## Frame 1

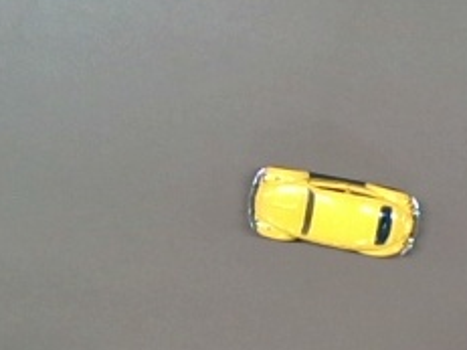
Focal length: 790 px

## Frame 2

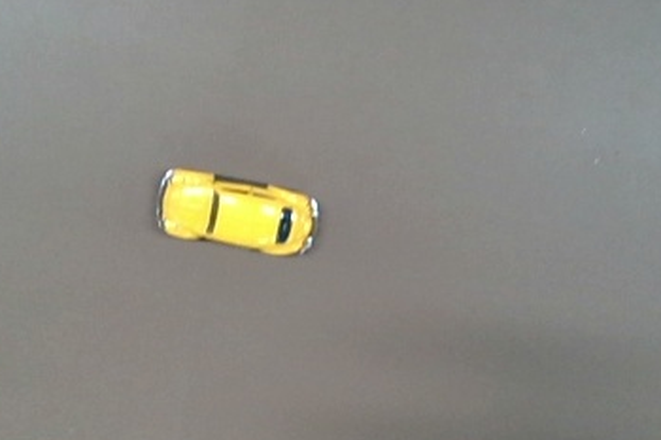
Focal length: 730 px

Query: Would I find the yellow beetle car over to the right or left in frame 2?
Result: left
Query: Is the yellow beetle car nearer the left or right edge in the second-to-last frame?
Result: right
